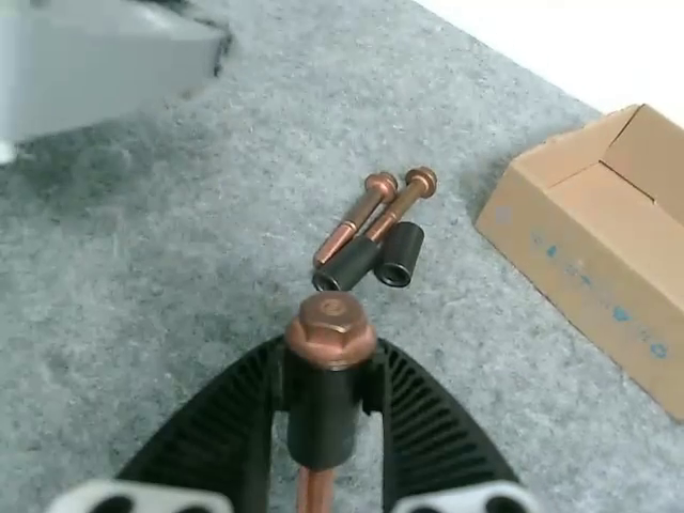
Which is further into the scene, the copper bolt located at [329, 322] or the black sleeve located at [369, 260]? Answer in a sentence.
For the copper bolt located at [329, 322] versus the black sleeve located at [369, 260], the deeper object is the black sleeve.
Depth to pixel [321, 364], please. Round it. Answer in a sentence.
The picture puts pixel [321, 364] at a depth of 10 cm.
Could you work out the distance between the copper bolt located at [329, 322] and pixel [638, 345]? Round it. Answer in a sentence.
The copper bolt located at [329, 322] and pixel [638, 345] sit about 19 cm from each other.
What is the direct line distance between pixel [459, 166] and the black sleeve located at [369, 260]? Round it. Answer in a sentence.
The estimated distance from the black sleeve located at [369, 260] to pixel [459, 166] is 12 cm.
Depth of pixel [67, 420] from the viewer? Round it. Answer in a sentence.
In camera coordinates, pixel [67, 420] has a depth of 17 cm.
Check which of pixel [553, 335] and pixel [237, 468] is farther from the camera. Answer in a sentence.
Ranking pixel [553, 335] and pixel [237, 468] by depth, the farther comes out as pixel [553, 335].
Determine the distance from pixel [553, 335] to pixel [321, 364]. Round it. Answer in a sentence.
Pixel [553, 335] and pixel [321, 364] are 18 cm apart.
Work out how far pixel [618, 235] is from the camera's viewpoint. Round it. Answer in a sentence.
The camera's distance to pixel [618, 235] comes out to 31 cm.
